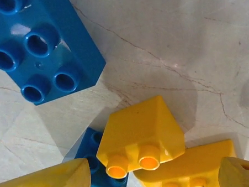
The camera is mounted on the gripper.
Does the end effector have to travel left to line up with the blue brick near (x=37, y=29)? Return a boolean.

true

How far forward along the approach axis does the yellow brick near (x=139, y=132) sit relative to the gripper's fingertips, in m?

0.009 m

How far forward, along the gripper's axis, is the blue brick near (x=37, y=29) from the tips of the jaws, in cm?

0.6 cm

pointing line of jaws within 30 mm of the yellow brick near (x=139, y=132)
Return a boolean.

true

